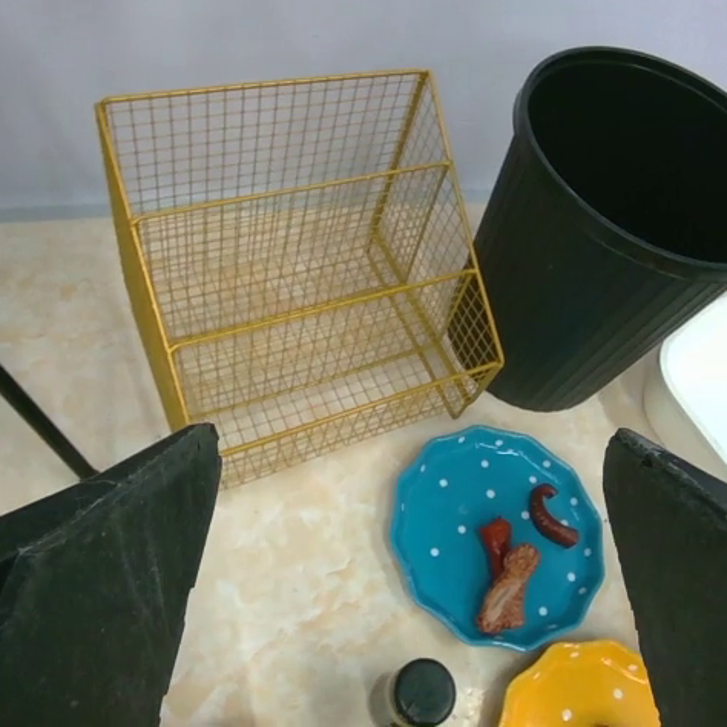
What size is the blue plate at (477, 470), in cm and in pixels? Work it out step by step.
Actual span ≈ 19.3 cm
Opposite edges: (412, 466), (585, 611)
Span in the image = sqrt((585 - 412)^2 + (611 - 466)^2) = 226 px
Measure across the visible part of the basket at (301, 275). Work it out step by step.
Actual span ≈ 35.3 cm
Opposite edges: (254, 83), (346, 444)
Span in the image = sqrt((346 - 254)^2 + (444 - 83)^2) = 373 px
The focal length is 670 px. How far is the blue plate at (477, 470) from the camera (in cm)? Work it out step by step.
Distance from the camera = focal length * actual span / span in the image = 670 * 19.3 / 226 = 57.2 cm
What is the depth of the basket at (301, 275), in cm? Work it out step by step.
Distance from the camera = focal length * actual span / span in the image = 670 * 35.3 / 373 = 63.4 cm
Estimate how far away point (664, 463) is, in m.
0.12
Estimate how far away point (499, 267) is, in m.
0.57
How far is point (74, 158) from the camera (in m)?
0.65
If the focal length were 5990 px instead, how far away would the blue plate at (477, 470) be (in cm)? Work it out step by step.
Distance from the camera = focal length * actual span / span in the image = 5990 * 19.3 / 226 = 511.5 cm
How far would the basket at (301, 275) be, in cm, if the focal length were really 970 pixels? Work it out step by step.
Distance from the camera = focal length * actual span / span in the image = 970 * 35.3 / 373 = 91.8 cm
